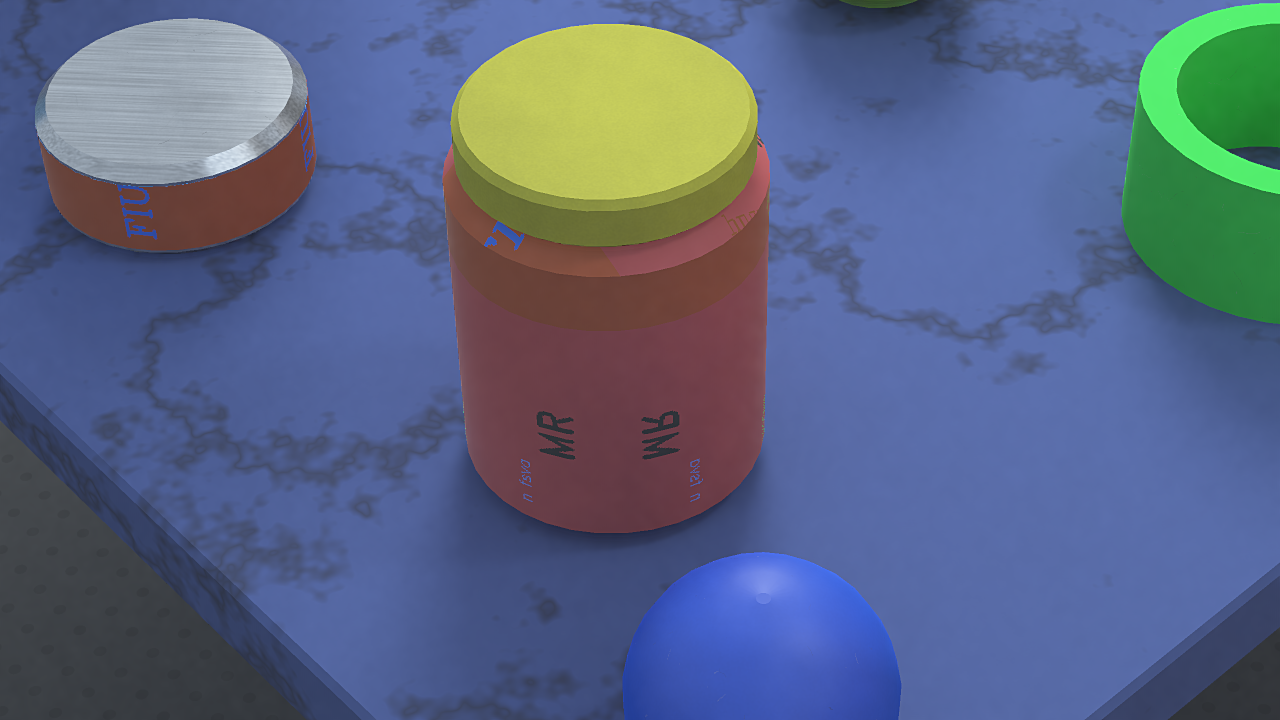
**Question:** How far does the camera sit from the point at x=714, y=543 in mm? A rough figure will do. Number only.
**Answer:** 675

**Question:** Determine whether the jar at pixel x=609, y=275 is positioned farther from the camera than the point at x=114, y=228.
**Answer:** no

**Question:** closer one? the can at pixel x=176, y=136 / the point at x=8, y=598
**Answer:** can at pixel x=176, y=136

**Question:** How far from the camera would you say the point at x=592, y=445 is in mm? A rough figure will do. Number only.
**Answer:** 647

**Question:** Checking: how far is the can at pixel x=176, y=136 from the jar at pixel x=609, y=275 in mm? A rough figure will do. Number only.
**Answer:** 205

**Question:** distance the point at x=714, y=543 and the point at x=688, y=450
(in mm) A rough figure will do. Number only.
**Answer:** 33

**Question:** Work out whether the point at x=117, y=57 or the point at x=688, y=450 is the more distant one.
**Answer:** point at x=117, y=57

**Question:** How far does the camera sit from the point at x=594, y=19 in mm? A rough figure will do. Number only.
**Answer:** 858

